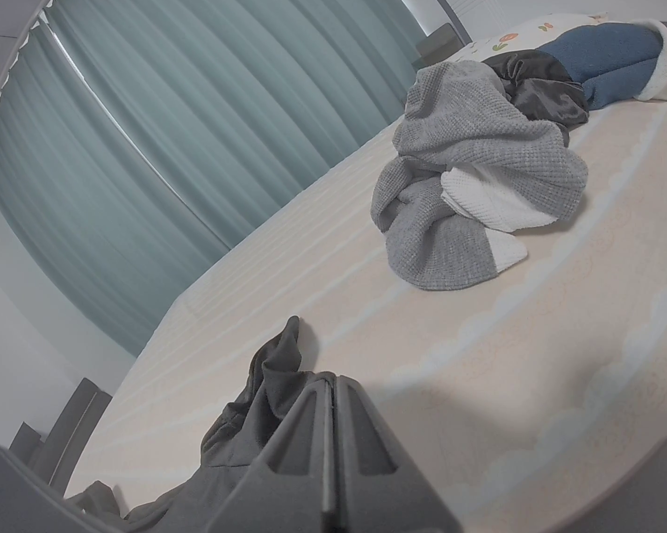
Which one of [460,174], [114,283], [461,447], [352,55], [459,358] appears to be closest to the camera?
[461,447]

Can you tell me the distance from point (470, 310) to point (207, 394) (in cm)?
31.2

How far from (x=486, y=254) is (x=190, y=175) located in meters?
1.488

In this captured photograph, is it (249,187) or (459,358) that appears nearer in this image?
(459,358)

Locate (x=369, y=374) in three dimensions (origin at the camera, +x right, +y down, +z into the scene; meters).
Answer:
(0.025, 0.075, 0.160)

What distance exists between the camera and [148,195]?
120.8 centimetres

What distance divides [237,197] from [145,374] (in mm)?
1037

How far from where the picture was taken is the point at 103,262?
4.477ft

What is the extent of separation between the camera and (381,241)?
278mm

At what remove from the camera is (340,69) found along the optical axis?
103.2 centimetres

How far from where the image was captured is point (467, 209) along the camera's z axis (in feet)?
0.579

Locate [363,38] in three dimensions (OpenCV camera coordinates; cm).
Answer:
(17.4, -122.1, 98.3)

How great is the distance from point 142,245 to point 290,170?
112.3 cm

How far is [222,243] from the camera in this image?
141.7 cm

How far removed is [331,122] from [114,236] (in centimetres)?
161.5

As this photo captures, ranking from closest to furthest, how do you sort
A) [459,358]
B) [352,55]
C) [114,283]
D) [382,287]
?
1. [459,358]
2. [382,287]
3. [352,55]
4. [114,283]

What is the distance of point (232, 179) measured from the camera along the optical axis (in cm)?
124.7

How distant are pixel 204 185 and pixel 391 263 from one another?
4.522 ft

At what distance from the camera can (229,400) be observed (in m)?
0.232

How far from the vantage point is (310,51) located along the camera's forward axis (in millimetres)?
970

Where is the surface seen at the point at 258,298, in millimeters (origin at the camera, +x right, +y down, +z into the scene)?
(-125, 55, 394)

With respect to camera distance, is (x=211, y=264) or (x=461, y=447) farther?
(x=211, y=264)
